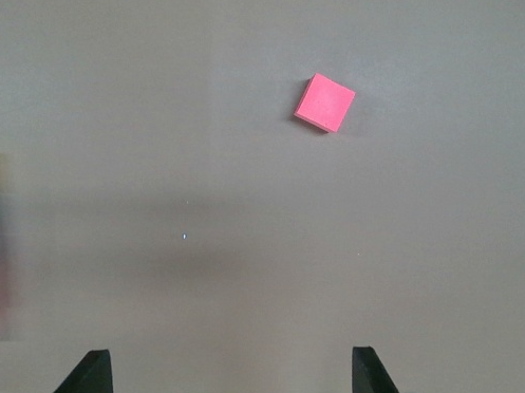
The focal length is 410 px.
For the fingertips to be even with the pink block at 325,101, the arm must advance 40.9cm.
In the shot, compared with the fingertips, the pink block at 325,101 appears higher.
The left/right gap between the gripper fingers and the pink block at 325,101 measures 10.5cm to the right.
